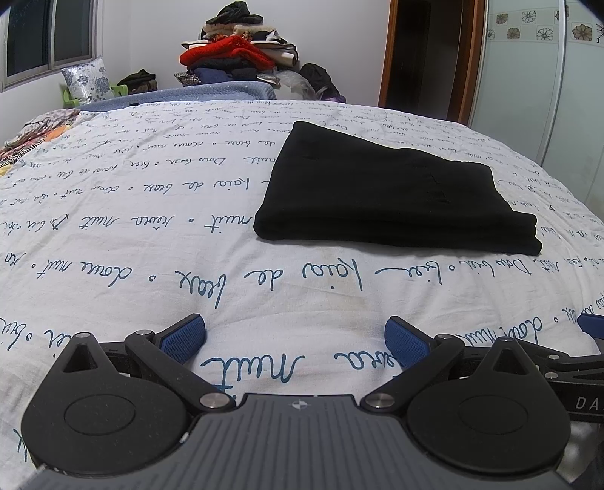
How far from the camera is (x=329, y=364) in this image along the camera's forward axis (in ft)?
0.384

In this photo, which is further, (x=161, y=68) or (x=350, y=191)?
(x=161, y=68)

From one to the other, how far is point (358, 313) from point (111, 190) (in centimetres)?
27.5

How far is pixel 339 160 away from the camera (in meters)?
0.274

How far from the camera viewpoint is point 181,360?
0.101 meters

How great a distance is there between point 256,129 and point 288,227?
11.77 inches

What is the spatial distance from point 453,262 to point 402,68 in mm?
3633

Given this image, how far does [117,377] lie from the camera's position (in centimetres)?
6.2

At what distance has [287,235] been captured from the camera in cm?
19.2

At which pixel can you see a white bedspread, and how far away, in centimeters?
(151, 211), 21.7 centimeters

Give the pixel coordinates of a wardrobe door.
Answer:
[536, 75]

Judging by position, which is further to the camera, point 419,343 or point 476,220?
point 476,220

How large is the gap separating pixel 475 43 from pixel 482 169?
1513mm

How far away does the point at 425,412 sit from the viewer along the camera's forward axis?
0.182 ft

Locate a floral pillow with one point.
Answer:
(85,79)

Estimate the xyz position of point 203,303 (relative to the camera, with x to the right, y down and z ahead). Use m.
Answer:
(-0.051, 0.028, 0.143)

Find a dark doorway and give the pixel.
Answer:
(423, 57)

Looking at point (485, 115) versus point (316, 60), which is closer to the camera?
point (485, 115)

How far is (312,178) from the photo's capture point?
23.7 cm

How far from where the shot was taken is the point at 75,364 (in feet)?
0.218

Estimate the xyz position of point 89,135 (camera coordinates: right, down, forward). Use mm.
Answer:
(-461, -258, 453)
